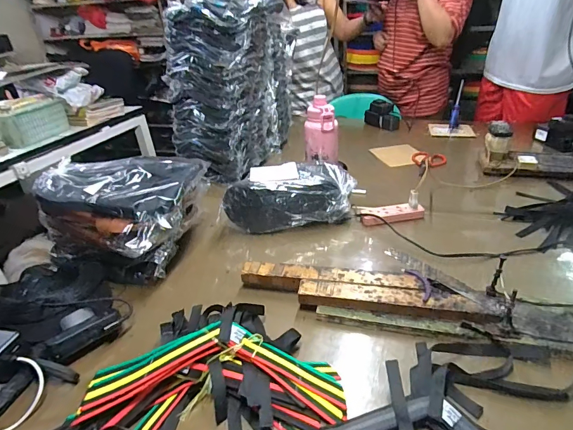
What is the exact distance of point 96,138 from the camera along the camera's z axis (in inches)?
68.61

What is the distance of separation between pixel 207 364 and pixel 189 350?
32 millimetres

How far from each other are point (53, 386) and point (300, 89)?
5.329ft

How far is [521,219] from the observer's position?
2.684ft

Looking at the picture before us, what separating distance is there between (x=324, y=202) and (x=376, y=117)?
0.87m

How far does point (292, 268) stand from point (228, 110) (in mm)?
566

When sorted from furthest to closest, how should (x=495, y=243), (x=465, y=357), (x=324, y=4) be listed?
1. (x=324, y=4)
2. (x=495, y=243)
3. (x=465, y=357)

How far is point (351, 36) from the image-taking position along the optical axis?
6.129 ft

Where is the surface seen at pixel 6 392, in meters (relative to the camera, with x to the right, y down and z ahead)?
(-0.399, 0.255, 0.534)

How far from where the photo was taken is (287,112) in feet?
4.57

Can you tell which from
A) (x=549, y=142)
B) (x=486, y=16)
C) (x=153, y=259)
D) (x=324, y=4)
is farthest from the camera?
(x=486, y=16)

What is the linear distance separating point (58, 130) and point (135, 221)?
1.24m

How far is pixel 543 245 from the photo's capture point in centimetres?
74.4

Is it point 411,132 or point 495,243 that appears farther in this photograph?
point 411,132

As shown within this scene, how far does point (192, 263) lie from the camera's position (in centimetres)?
76.5

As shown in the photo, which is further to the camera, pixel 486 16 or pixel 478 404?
pixel 486 16

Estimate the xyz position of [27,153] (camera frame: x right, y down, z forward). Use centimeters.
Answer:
(-99.7, -23.8, 145.1)

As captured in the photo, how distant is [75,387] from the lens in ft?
1.79

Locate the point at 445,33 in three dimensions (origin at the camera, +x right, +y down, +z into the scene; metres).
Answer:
(0.625, -0.714, 1.422)

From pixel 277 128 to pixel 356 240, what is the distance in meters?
0.62

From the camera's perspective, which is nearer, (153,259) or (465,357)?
(465,357)

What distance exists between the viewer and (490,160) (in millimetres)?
1101

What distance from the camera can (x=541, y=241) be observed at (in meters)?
0.76
